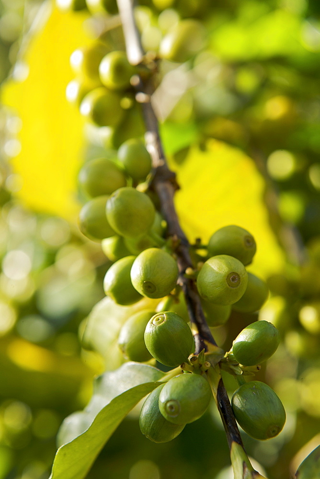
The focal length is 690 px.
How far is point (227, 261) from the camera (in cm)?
16.9
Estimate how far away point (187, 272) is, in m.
0.182
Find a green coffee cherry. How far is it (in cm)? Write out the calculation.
Position in the image: (258, 410)
Opposite edges: (242, 384), (274, 436)
Apparent span = sqrt((274 - 242)^2 + (436 - 384)^2) = 61 px
True span ≈ 1.4 cm
Depth = focal length * true span / apparent span = 690 * 1.4 / 61 = 15.8 cm
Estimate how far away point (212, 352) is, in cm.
16.6
